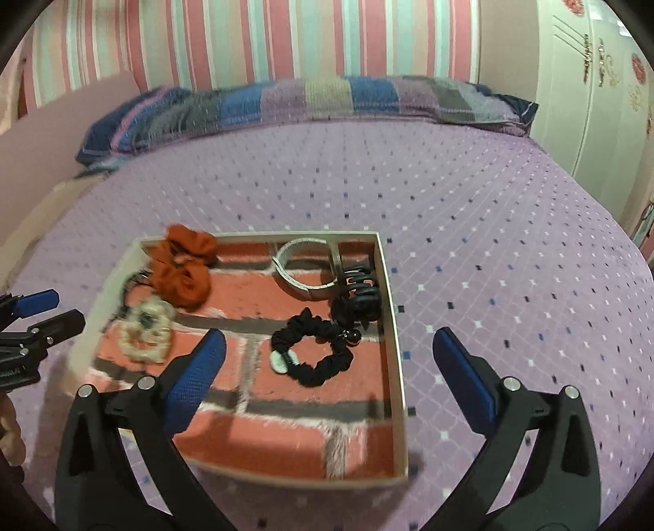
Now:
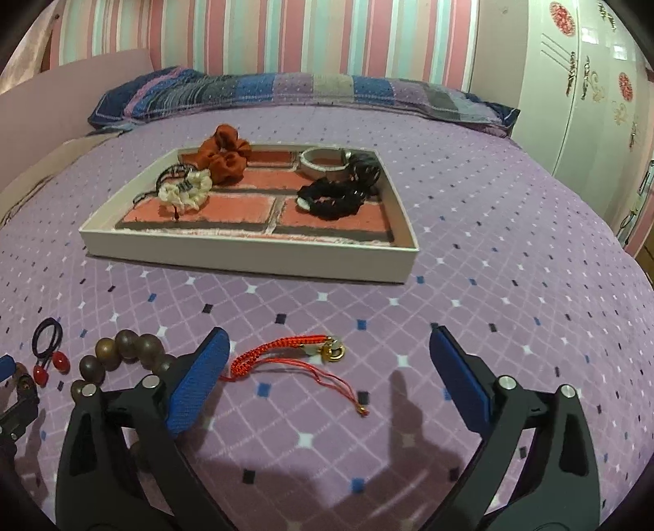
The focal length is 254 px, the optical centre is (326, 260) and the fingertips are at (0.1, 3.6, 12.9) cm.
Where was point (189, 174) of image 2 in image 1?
[147, 303]
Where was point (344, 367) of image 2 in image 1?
out of view
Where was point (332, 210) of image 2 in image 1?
[314, 376]
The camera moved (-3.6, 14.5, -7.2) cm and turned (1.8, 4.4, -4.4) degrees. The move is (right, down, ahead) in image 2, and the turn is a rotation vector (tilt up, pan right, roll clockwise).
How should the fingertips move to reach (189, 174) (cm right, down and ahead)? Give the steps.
In image 1: (147, 303)
Lens distortion: too large to triangulate
Depth ≈ 27.0 cm
Right of the camera ≈ -17.2 cm
Down from the camera ≈ -10.7 cm
From the fingertips = (right, down, depth) − fingertips = (-17.2, -10.7, 27.0) − (0.1, 3.6, 12.9) = (-17.3, -14.3, 14.1) cm
Would the fingertips close on that exact spot? no
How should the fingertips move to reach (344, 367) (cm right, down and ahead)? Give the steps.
In image 1: out of view, so can't triangulate
Depth ≈ 13.6 cm
Right of the camera ≈ 1.0 cm
Down from the camera ≈ 6.2 cm
From the fingertips = (right, down, depth) − fingertips = (1.0, 6.2, 13.6) − (0.1, 3.6, 12.9) = (0.9, 2.6, 0.7) cm
Would the fingertips close on that exact spot? no
